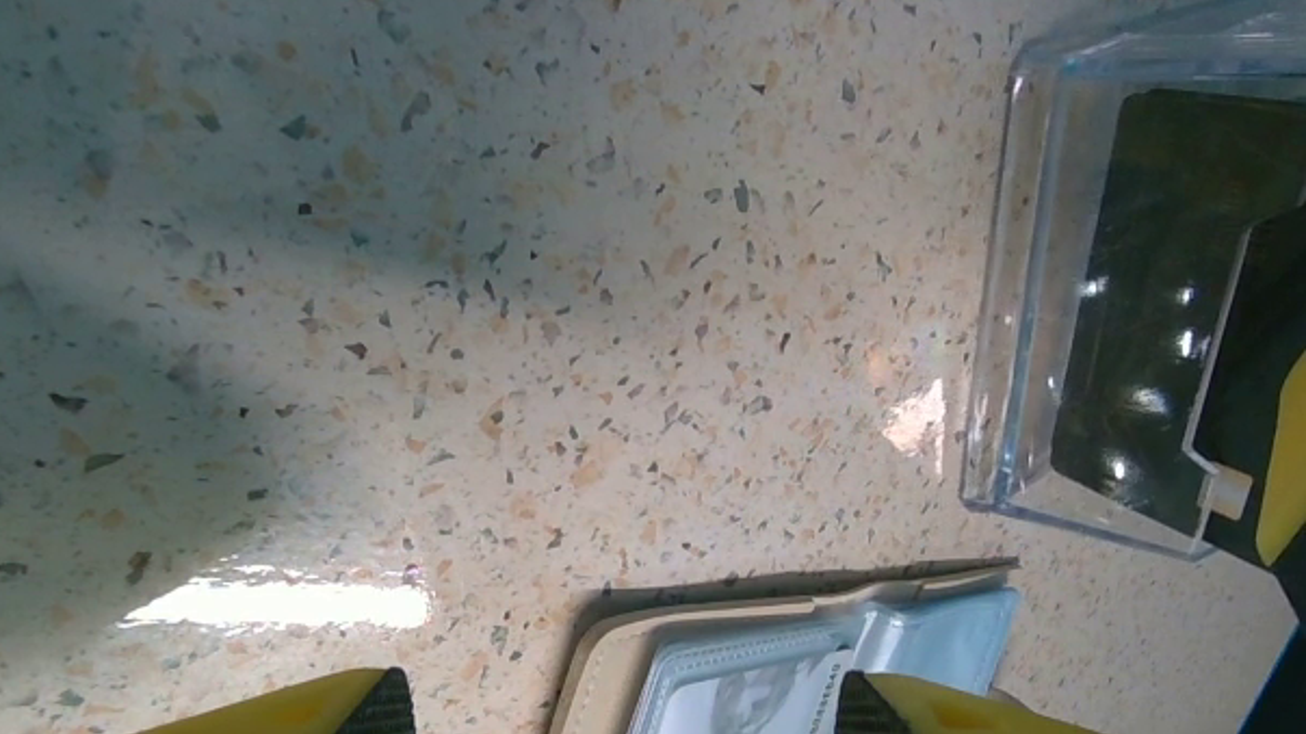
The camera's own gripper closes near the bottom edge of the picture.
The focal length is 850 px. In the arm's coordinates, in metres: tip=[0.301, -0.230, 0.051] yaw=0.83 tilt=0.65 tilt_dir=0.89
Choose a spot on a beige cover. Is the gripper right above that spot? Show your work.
Beige cover: at (609, 663)
Going straight down, the gripper lands at: (455, 544)
Offset right in the picture ≈ 0.024 m
Offset up in the picture ≈ -0.031 m
Picture right, in the arm's axes = (cos(yaw), sin(yaw)) = (cos(0.83), sin(0.83)) = (0.675, 0.738)
Picture up, in the arm's axes = (-sin(yaw), cos(yaw)) = (-0.738, 0.675)
Move = offset right × picture right + offset up × picture up = 0.024 × (0.675, 0.738) + (-0.031) × (-0.738, 0.675) = (0.039, -0.003) m
Goal = tip + move = (0.301, -0.230) + (0.039, -0.003) = (0.340, -0.233) m
Distance to move = √(0.039² + (-0.003)²) = 0.039 m
Lined up (within 0.02 m)? 0.039 ≥ 0.02, so no
